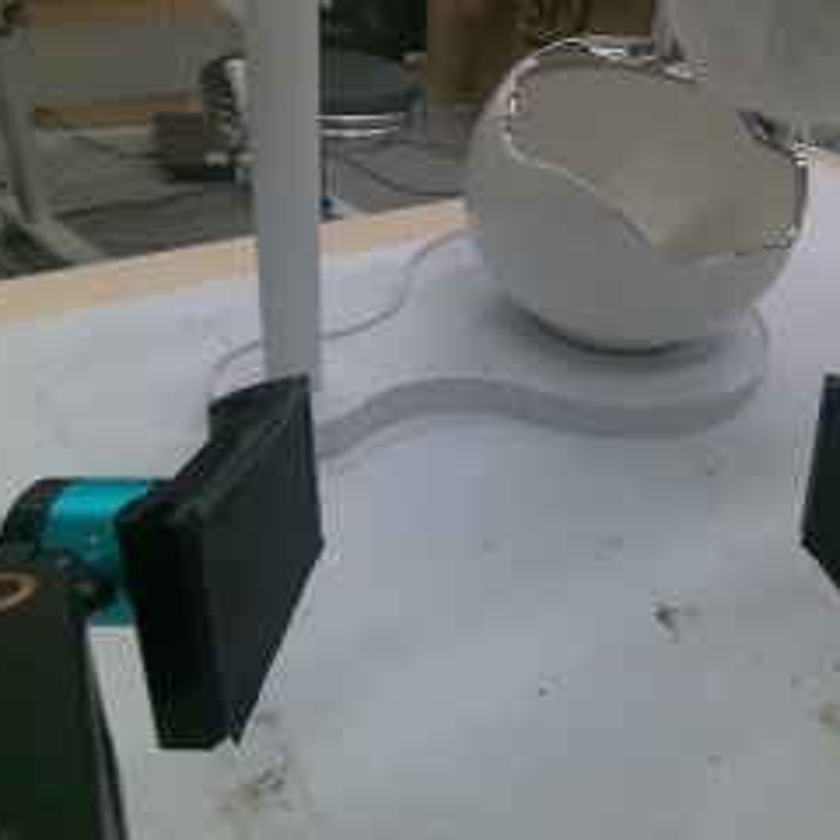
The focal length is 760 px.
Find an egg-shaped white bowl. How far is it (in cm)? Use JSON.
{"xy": [635, 183], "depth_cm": 34.9}
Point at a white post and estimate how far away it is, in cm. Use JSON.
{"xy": [281, 85], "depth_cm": 20.4}
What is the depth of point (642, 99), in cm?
32.9
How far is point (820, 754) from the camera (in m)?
0.196
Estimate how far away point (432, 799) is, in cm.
17.4
